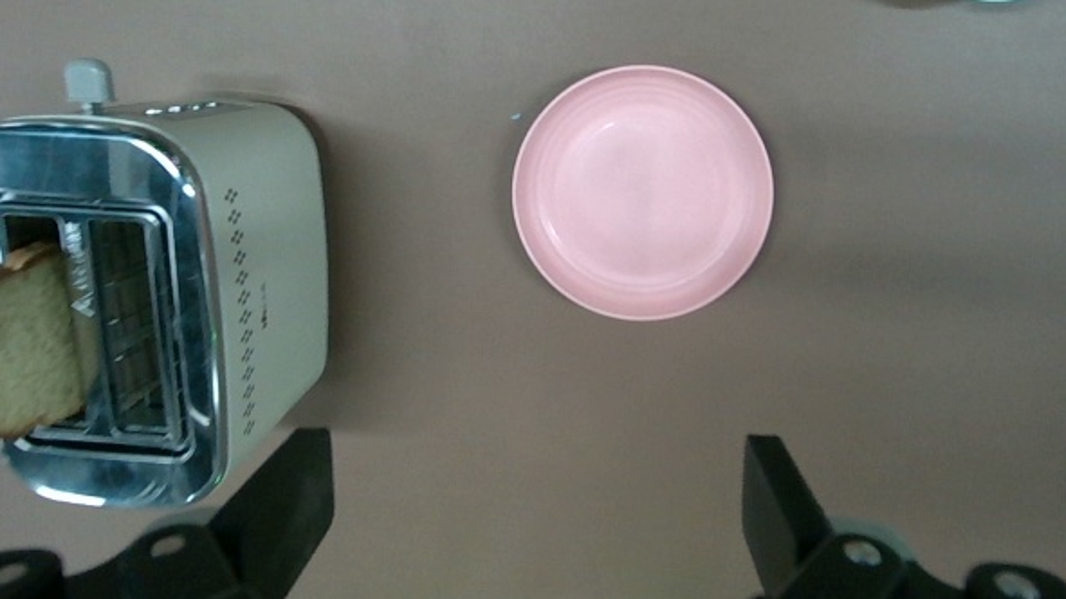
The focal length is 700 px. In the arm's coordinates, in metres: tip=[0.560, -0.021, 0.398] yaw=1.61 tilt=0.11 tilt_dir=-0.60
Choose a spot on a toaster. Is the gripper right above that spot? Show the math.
Toaster: at (183, 208)
Spot straight below the gripper: (603, 195)
Offset right in the picture ≈ -0.236 m
Offset up in the picture ≈ 0.024 m
Picture right, in the arm's axes = (cos(yaw), sin(yaw)) = (cos(1.61), sin(1.61)) = (-0.039, 0.999)
Picture up, in the arm's axes = (-sin(yaw), cos(yaw)) = (-0.999, -0.039)
Move = offset right × picture right + offset up × picture up = -0.236 × (-0.039, 0.999) + 0.024 × (-0.999, -0.039) = (-0.015, -0.237) m
Target = tip + move = (0.560, -0.021) + (-0.015, -0.237) = (0.545, -0.258) m
Length of the move = √((-0.015)² + (-0.237)²) = 0.237 m
Lined up (within 0.02 m)? 0.237 ≥ 0.02, so no
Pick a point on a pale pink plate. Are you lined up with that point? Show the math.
Pale pink plate: at (643, 177)
Spot straight below the gripper: (603, 195)
Offset right in the picture ≈ 0.031 m
Offset up in the picture ≈ 0.015 m
Picture right, in the arm's axes = (cos(yaw), sin(yaw)) = (cos(1.61), sin(1.61)) = (-0.039, 0.999)
Picture up, in the arm's axes = (-sin(yaw), cos(yaw)) = (-0.999, -0.039)
Move = offset right × picture right + offset up × picture up = 0.031 × (-0.039, 0.999) + 0.015 × (-0.999, -0.039) = (-0.016, 0.030) m
Target = tip + move = (0.560, -0.021) + (-0.016, 0.030) = (0.544, 0.009) m
Length of the move = √((-0.016)² + 0.030²) = 0.034 m
Lined up (within 0.02 m)? 0.034 ≥ 0.02, so no
